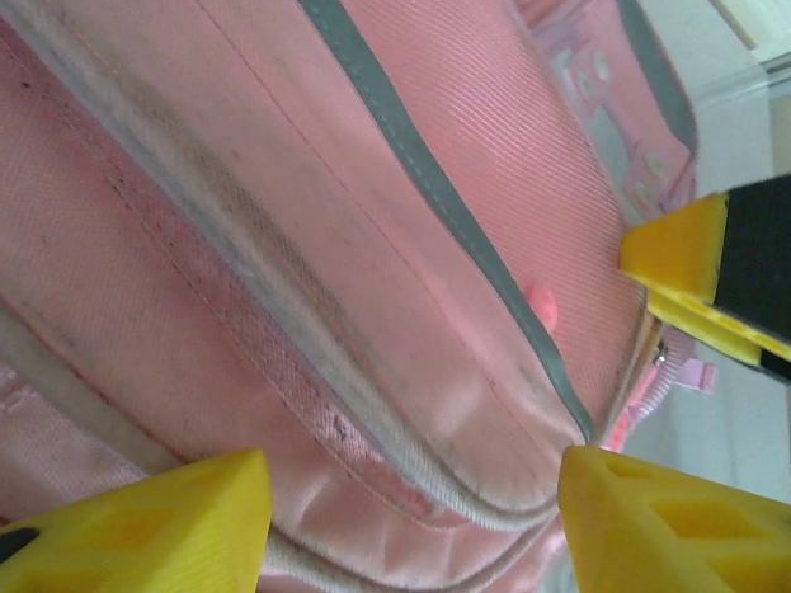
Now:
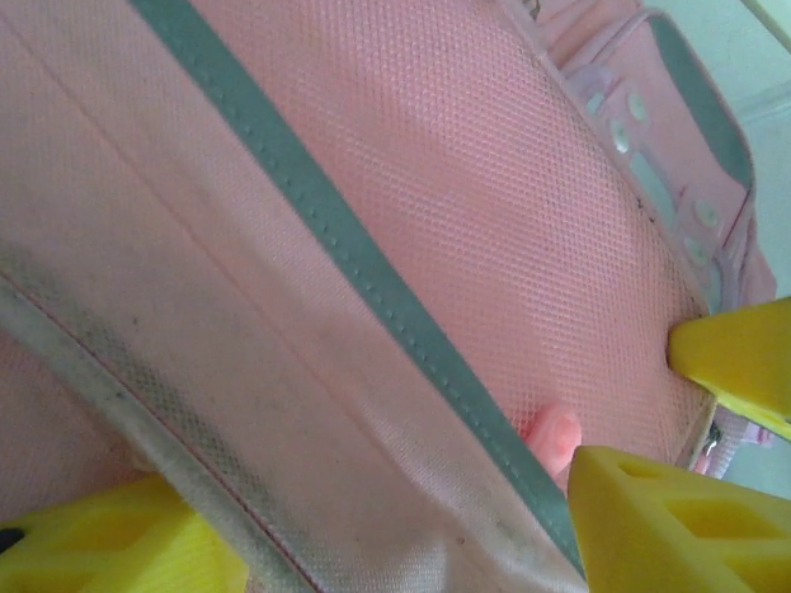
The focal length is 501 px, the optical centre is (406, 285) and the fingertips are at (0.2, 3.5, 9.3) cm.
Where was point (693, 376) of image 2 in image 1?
[636, 274]
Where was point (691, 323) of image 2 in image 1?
[635, 230]
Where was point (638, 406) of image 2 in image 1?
[597, 299]
